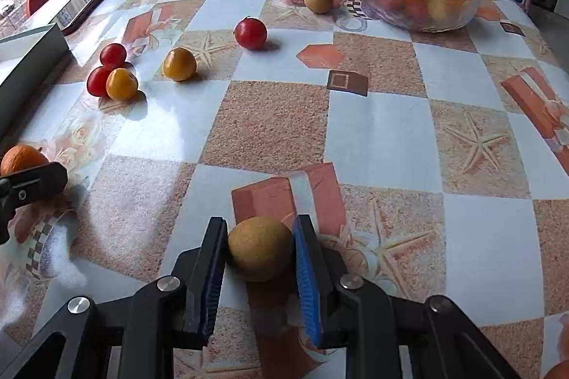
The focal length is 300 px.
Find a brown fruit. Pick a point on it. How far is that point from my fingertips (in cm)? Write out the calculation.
Where the fingertips would meet: at (260, 234), depth ≈ 12.9 cm
Brown fruit: at (260, 248), depth ≈ 10.4 cm
Forward = object depth - fingertip depth = 10.4 - 12.9 = -2.5 cm
Right of the fingertips ≈ 0.0 cm
Down from the fingertips ≈ -0.2 cm
Distance = √(forward² + right² + down²) = √((-2.5)² + 0.0² + (-0.2)²) = 2.5 cm
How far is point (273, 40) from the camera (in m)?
0.22
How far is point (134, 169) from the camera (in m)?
0.16
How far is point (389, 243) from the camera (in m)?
0.12
